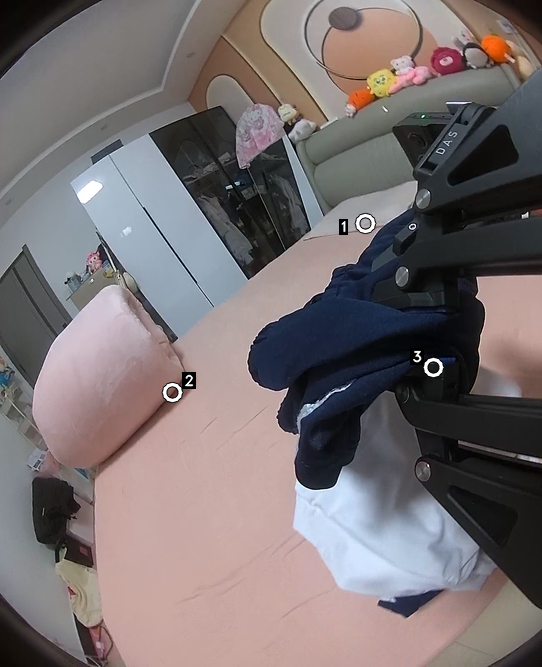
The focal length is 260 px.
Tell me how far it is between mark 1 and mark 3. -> 1221 mm
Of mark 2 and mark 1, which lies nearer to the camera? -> mark 2
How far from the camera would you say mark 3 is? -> 72 mm
